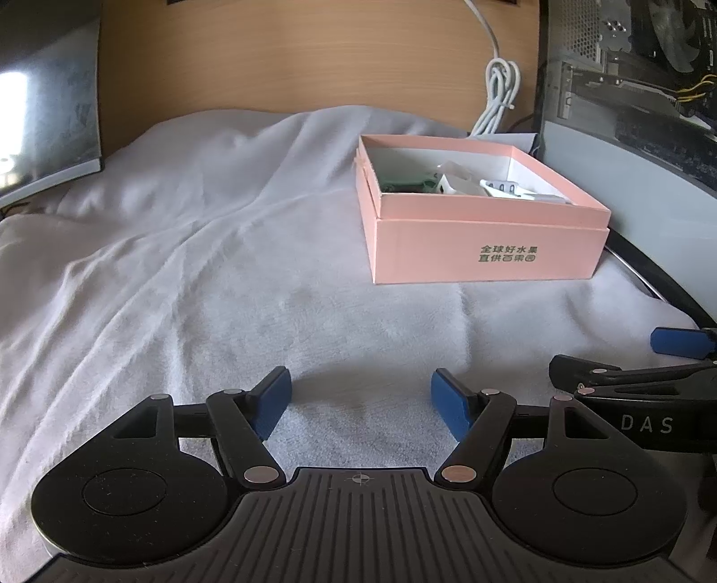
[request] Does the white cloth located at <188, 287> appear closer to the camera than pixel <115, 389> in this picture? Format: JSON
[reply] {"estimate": false}
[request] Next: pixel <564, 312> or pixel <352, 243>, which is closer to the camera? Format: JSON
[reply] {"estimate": "pixel <564, 312>"}
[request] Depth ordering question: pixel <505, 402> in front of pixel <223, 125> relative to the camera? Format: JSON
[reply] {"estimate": true}
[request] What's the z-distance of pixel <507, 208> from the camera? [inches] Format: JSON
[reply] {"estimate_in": 8.1}
